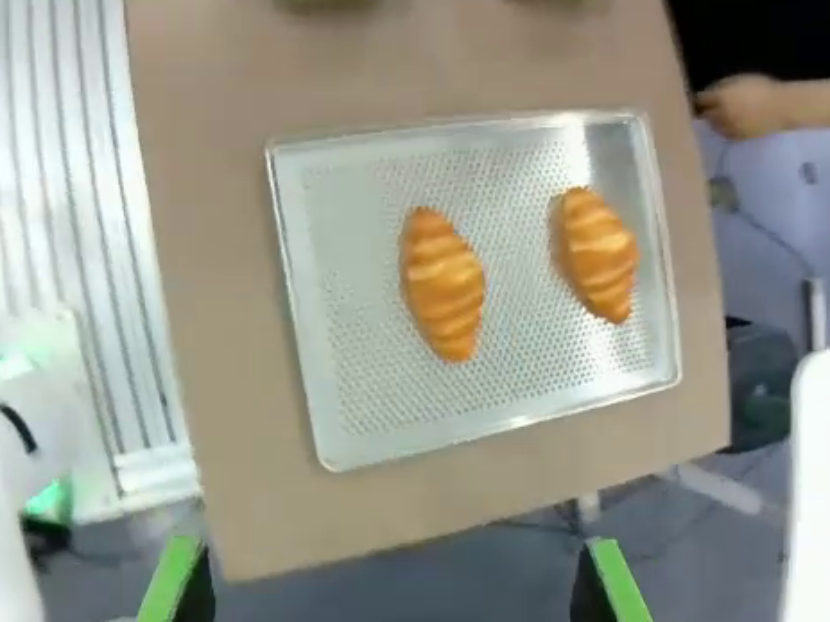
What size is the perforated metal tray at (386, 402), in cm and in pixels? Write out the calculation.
Real size: about 30.6 cm
Opposite edges: (455, 121), (503, 429)
Size in pixels = sqrt((503 - 455)^2 + (429 - 121)^2) = 312 px
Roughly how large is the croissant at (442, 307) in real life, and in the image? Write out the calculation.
Real size: about 12.9 cm
Opposite edges: (442, 217), (442, 359)
Size in pixels = 359 - 217 = 142 px
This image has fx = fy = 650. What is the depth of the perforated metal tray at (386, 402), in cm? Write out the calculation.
Distance = focal length * real size / size in pixels = 650 * 30.6 / 312 = 63.8 cm
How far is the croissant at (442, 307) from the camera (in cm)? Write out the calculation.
Distance = focal length * real size / size in pixels = 650 * 12.9 / 142 = 59.0 cm
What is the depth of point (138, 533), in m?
1.394
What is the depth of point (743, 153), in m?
1.764
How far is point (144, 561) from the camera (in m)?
1.399
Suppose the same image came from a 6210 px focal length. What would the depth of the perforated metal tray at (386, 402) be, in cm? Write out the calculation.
Distance = focal length * real size / size in pixels = 6210 * 30.6 / 312 = 609.1 cm
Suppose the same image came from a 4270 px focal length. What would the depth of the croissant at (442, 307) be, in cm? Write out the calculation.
Distance = focal length * real size / size in pixels = 4270 * 12.9 / 142 = 387.9 cm
